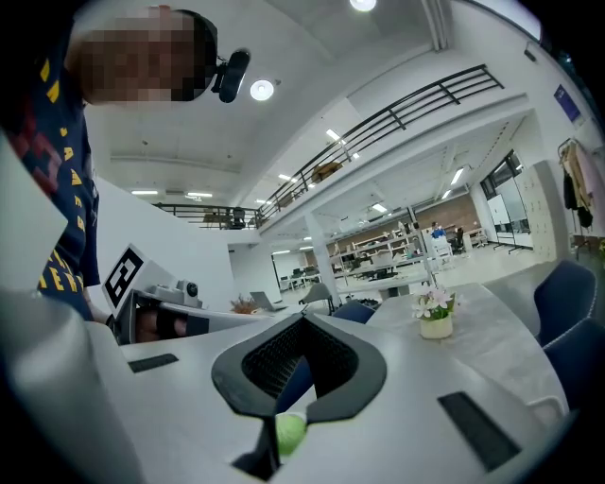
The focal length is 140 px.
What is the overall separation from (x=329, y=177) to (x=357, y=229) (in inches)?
49.67

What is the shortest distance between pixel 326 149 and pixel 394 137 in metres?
1.634

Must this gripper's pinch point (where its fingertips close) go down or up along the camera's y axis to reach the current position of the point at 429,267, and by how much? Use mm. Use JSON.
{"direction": "down", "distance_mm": 287}

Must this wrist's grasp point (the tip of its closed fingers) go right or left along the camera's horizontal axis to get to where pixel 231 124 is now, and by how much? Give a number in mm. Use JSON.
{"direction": "left", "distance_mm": 2314}

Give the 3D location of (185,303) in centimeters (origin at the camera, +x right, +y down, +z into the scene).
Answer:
(-13.6, 6.6, 13.2)

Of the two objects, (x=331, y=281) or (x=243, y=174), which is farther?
(x=243, y=174)

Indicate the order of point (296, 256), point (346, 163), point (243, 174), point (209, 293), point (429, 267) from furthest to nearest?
1. point (296, 256)
2. point (243, 174)
3. point (346, 163)
4. point (209, 293)
5. point (429, 267)

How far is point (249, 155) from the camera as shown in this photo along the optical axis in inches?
193.82

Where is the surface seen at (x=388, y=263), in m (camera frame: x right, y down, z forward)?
(1.528, 0.297, 2.351)

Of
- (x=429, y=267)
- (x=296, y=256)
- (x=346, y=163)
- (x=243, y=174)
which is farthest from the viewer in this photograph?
(x=296, y=256)

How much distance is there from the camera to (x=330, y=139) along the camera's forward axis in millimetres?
4428

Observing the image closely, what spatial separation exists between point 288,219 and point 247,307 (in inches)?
127.87

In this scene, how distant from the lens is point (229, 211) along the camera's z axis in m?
4.887

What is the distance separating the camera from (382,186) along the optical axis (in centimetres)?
331.0

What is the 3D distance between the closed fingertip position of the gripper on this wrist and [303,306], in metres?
1.345

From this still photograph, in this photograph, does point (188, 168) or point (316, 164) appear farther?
point (188, 168)

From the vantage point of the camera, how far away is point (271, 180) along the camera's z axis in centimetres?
598.5

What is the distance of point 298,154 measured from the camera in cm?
489.4

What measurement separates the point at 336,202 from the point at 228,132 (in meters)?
4.301

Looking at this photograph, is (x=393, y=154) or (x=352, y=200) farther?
(x=352, y=200)

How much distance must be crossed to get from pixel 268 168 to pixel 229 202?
10.868 ft

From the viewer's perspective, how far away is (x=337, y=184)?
2.843 meters

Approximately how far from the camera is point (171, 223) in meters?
2.034

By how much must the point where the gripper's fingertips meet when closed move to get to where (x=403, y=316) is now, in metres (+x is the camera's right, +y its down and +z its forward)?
(0.523, 0.308, 0.510)

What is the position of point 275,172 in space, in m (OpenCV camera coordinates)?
(-1.197, -3.147, 5.626)

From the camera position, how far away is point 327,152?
3238 millimetres

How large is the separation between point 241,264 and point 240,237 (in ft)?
3.988
